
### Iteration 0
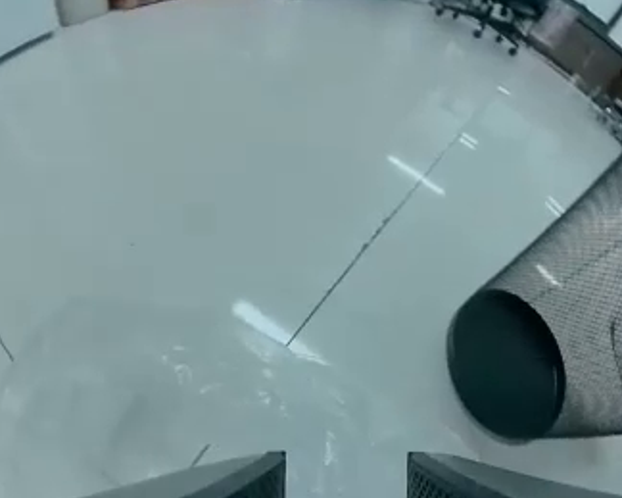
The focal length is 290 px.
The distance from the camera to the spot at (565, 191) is 25.0 inches.

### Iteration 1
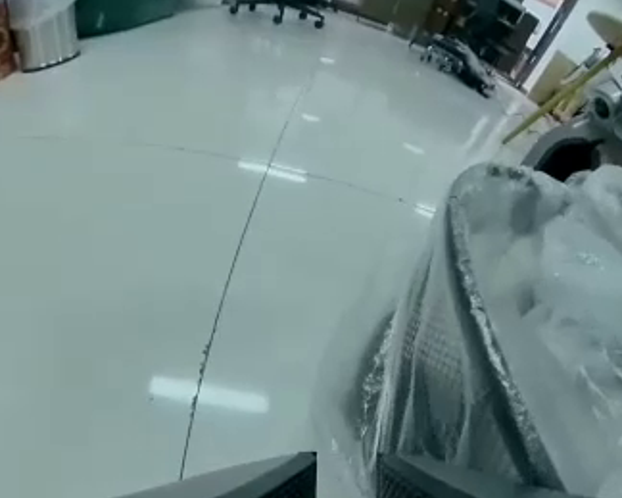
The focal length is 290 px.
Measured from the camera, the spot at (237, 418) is 10.5 inches away.
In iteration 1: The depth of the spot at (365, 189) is 24.1 inches.

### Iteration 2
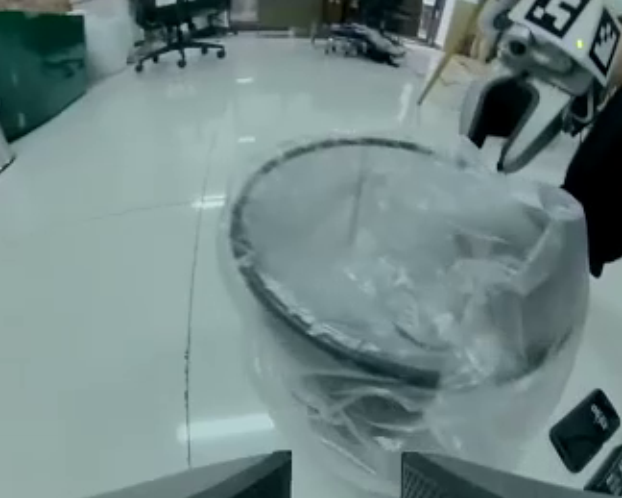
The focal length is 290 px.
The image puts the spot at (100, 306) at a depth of 17.6 inches.

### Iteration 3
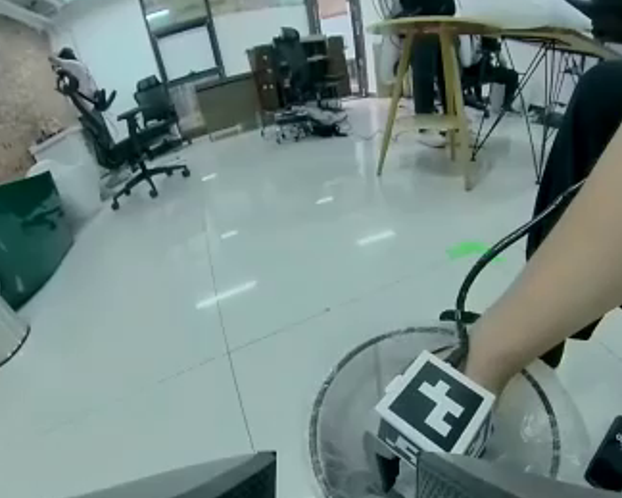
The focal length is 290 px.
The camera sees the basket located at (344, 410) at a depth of 10.6 inches.
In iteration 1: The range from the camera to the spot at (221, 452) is 9.4 inches.
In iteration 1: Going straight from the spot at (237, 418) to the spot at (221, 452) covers 1.5 inches.
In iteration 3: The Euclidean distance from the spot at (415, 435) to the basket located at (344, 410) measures 5.0 inches.
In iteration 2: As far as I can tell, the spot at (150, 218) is 24.5 inches from the camera.
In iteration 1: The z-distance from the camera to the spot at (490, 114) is 65.3 inches.
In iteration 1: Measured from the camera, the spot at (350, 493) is 9.1 inches away.
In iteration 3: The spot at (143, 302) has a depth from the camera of 38.3 inches.
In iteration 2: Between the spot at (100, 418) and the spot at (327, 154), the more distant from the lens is the spot at (100, 418).
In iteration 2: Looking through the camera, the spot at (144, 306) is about 17.6 inches away.
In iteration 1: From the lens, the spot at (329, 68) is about 48.5 inches away.
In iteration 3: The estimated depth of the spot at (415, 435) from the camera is 6.2 inches.
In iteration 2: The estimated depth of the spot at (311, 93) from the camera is 54.1 inches.
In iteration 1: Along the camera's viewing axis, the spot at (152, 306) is 13.2 inches out.
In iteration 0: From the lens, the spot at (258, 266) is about 12.5 inches away.
